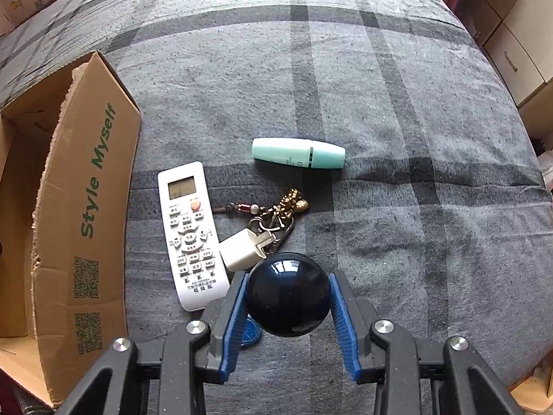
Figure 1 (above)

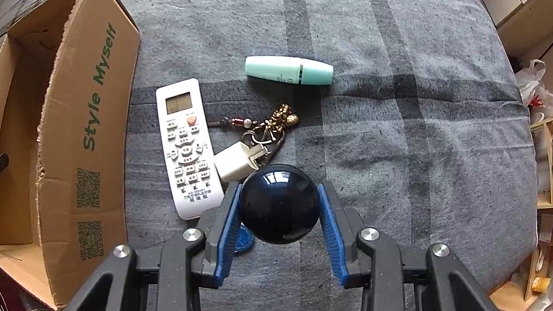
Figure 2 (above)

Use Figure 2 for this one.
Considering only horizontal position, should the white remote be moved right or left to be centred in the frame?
right
